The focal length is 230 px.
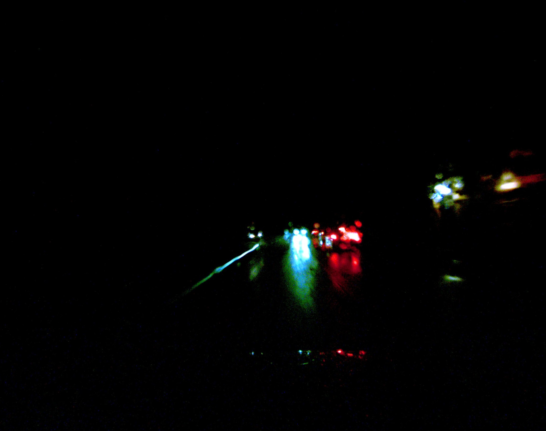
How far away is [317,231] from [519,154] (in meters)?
21.9

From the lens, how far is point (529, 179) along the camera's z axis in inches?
624

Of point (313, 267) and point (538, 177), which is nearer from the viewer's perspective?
point (313, 267)

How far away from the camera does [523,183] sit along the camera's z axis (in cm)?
1602

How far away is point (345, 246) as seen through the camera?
15450 mm

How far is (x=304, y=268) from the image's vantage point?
367 inches

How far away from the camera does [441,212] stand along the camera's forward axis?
26.0m

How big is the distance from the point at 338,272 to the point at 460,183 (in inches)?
656

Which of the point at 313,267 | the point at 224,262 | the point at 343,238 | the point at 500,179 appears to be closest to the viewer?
the point at 313,267

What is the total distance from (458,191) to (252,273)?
19496 mm

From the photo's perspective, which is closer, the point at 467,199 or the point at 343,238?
the point at 343,238

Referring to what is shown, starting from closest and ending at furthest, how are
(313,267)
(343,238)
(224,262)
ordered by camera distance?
(313,267)
(224,262)
(343,238)

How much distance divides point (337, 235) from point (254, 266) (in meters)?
7.22

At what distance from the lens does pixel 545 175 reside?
15420mm

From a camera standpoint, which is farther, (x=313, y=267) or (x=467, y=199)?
(x=467, y=199)

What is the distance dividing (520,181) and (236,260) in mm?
20469

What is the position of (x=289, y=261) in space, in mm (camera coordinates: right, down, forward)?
(857, 2425, 11504)

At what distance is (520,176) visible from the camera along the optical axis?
1613 cm

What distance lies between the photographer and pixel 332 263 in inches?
397

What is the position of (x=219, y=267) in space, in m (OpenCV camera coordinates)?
(-2.41, 2.40, 10.14)

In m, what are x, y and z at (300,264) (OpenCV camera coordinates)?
(1.27, 2.33, 10.33)

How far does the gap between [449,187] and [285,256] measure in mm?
18509

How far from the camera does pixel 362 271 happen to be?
26.9 ft
